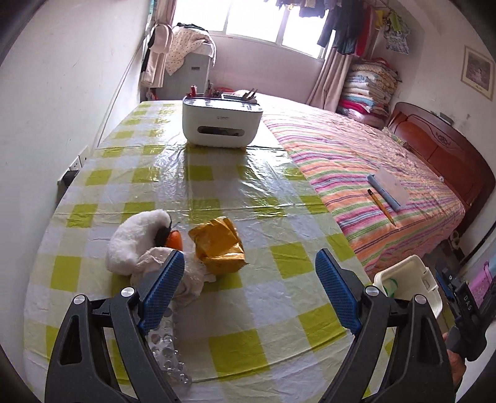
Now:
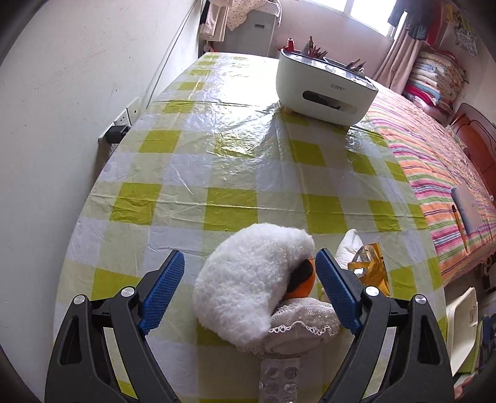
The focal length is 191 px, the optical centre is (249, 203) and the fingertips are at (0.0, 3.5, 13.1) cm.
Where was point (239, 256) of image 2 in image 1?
[124, 225]
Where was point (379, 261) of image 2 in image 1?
[227, 228]
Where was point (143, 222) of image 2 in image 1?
[86, 226]
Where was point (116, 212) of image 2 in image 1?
[70, 222]
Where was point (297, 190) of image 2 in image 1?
[184, 198]
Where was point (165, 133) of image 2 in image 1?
[102, 172]
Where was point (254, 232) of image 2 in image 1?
[137, 215]
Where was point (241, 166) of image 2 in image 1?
[148, 188]
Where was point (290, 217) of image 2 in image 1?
[177, 215]
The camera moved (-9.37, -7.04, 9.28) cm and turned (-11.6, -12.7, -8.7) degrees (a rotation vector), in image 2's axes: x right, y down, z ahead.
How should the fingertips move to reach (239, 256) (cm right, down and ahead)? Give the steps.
Match in image 1: (124, 225)
Lens distortion: large, but it mostly cancels out here
Corrected for the turn = (124, 225) rotated by (11.6, 12.7, 8.7) degrees = (178, 172)
Disparity in y = 172 - 256 = -84 px
Pixels from centre = 172 - 203 = -31 px
Depth = (focal length * move down - pixels from centre * move ahead) / disparity = (191 * (-7.04) - (-31) * 9.28) / (-84) = (-1344.64 - (-287.68)) / (-84) = -1056.96 / (-84) = 12.6 cm
Right of the camera = (x - centre x) * depth / focal length = (239 - 249) * 12.6 / 191 = -0.7 cm
Down from the camera = (y - centre y) * depth / focal length = (256 - 203) * 12.6 / 191 = 3.5 cm
Offset = (right, down, depth) - fingertips = (-0.7, 3.5, 12.6) - (0.0, 3.5, 13.1) = (-0.7, 0.0, -0.5) cm
Would the fingertips close on that exact spot? yes
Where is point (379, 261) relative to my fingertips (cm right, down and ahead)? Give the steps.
Match in image 1: (227, 228)
Lens distortion: too large to triangulate
Depth by eye: about 13.8 cm
Right of the camera: about 11.9 cm
Down from the camera: about 5.3 cm
Offset = (right, down, depth) - fingertips = (11.9, 5.3, 13.8) - (0.0, 3.5, 13.1) = (11.9, 1.8, 0.7) cm
Would the fingertips close on that exact spot? no
